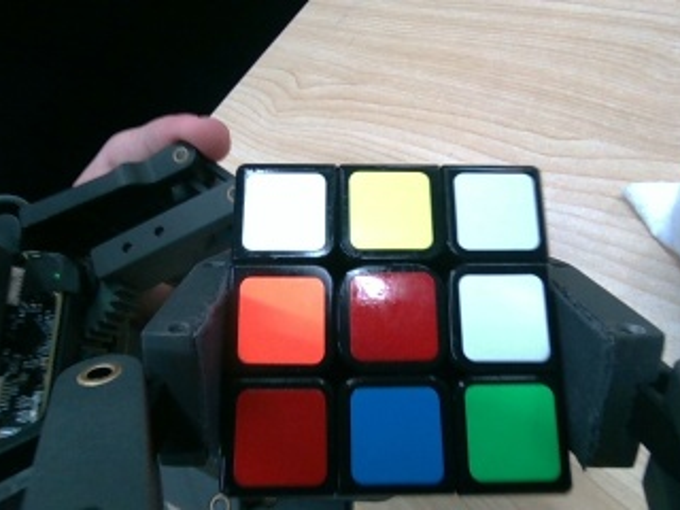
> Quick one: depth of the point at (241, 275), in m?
0.086 meters or so.
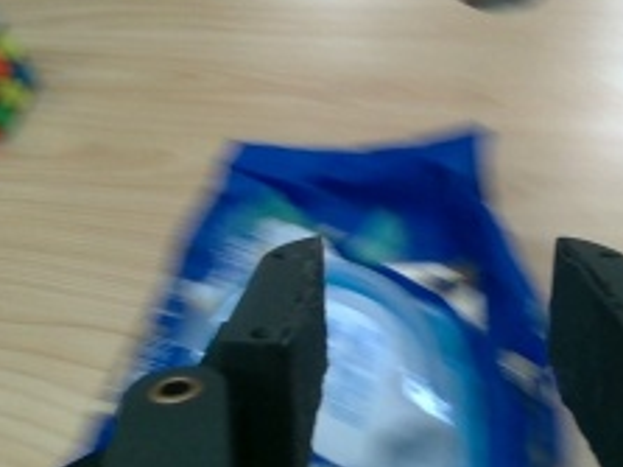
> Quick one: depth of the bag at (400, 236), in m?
0.218 meters or so.
